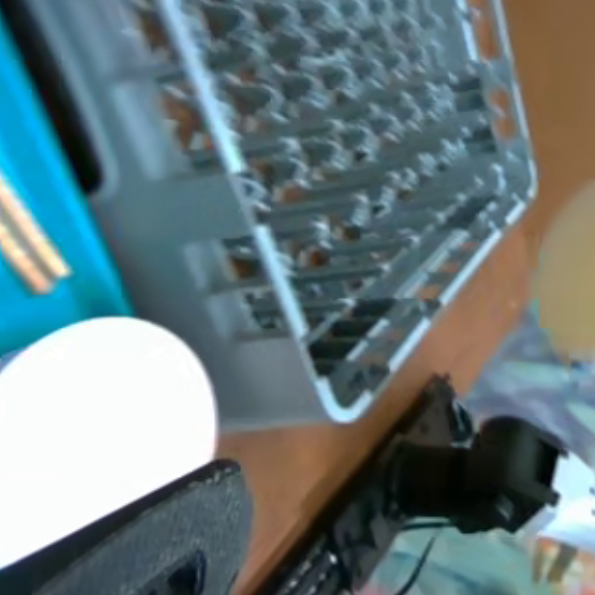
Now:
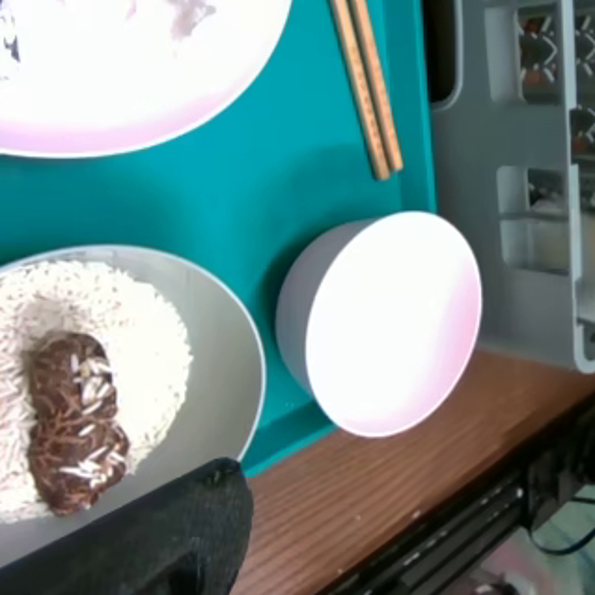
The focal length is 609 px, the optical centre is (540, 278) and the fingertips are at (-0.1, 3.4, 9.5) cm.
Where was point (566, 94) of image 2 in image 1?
[225, 160]
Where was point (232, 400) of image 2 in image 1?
out of view
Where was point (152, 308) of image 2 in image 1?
out of view
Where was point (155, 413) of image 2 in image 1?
out of view
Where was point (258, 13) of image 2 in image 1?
out of view
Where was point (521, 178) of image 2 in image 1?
[213, 251]
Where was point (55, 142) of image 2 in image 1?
out of view
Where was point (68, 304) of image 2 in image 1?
out of view
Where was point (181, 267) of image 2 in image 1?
out of view
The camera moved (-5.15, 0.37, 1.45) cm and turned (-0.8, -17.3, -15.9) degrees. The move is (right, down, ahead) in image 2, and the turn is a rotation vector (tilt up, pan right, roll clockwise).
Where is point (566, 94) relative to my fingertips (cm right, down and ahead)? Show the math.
In image 1: (225, 160)
Lens distortion: small
Without the rotation = (225, 160) rotated by (0.8, 17.3, 15.9) degrees = (469, 112)
Shift in x = 469 − 566 = -97 px
Pixels from centre = 469 − 540 = -71 px
Depth = (focal length × move right − pixels from centre × move ahead) / shift = (609 × (-5.15) − (-71) × 1.45) / (-97) = (-3136.35 − (-102.95)) / (-97) = -3033.4 / (-97) = 31.3 cm
Right of the camera = (x − centre x) × depth / focal length = (566 − 540) × 31.3 / 609 = 1.3 cm
Down from the camera = (y − centre y) × depth / focal length = (94 − 278) × 31.3 / 609 = -9.5 cm
Offset = (right, down, depth) − fingertips = (1.3, -9.5, 31.3) − (-0.1, 3.4, 9.5) = (1.4, -12.9, 21.8) cm
Between the fingers? no
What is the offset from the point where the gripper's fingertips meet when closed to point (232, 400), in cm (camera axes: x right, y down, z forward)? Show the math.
In image 1: out of view, so can't triangulate
Depth by eye ≈ 26.0 cm
Right of the camera ≈ -13.3 cm
Down from the camera ≈ 5.3 cm
Offset = (right, down, depth) − fingertips = (-13.3, 5.3, 26.0) − (-0.1, 3.4, 9.5) = (-13.2, 1.9, 16.5) cm
Between the fingers? no
